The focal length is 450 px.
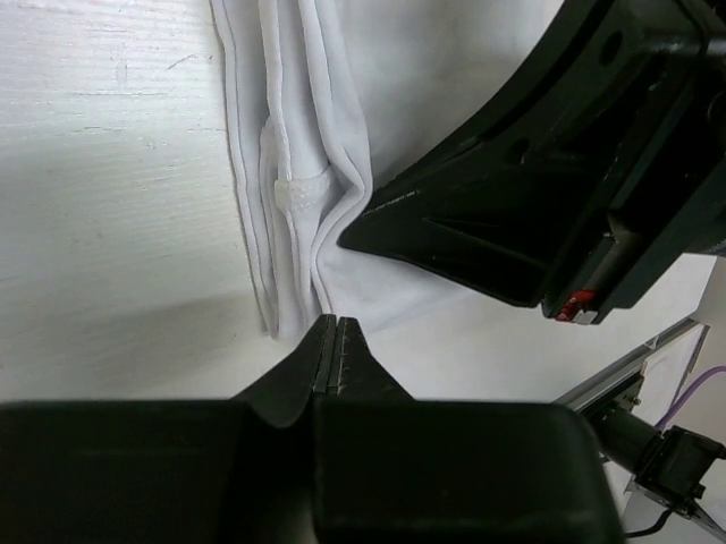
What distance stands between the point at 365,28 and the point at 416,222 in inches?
3.29

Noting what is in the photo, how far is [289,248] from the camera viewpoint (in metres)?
0.193

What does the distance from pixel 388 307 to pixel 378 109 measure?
0.334ft

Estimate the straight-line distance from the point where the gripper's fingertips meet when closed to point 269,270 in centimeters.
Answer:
6.3

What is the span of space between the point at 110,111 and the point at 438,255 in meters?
0.132

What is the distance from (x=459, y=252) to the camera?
0.610ft

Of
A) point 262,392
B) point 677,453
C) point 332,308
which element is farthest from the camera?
point 677,453

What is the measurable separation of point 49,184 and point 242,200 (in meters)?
0.066

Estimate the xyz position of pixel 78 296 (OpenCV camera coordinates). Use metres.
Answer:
(-0.099, 0.007, 0.158)

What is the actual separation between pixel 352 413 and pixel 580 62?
0.138 m

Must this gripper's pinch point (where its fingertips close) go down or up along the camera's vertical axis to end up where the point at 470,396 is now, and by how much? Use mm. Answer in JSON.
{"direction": "down", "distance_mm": 78}

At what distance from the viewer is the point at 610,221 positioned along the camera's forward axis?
145 millimetres

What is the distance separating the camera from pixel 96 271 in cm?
15.9

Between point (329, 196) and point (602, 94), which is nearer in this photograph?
point (602, 94)

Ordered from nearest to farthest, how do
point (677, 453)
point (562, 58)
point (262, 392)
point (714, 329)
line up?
1. point (262, 392)
2. point (562, 58)
3. point (677, 453)
4. point (714, 329)

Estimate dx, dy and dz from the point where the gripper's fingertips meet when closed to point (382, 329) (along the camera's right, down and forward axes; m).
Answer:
(0.022, 0.014, 0.109)

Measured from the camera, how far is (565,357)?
432 millimetres

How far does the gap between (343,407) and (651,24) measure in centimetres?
12.8

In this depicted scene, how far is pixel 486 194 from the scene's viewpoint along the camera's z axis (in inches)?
6.49

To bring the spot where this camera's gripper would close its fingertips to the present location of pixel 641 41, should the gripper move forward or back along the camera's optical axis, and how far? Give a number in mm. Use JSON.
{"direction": "back", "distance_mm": 41}

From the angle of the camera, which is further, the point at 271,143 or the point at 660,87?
the point at 271,143

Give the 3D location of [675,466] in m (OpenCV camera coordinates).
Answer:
(0.322, 0.191, 0.442)

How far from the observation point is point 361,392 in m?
0.083

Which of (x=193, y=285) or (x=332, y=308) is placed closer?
(x=193, y=285)

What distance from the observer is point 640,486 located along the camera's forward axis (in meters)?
0.466

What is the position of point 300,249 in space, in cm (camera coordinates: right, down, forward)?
(-2.3, -1.1, 18.9)

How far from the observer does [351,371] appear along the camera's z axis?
0.312 feet
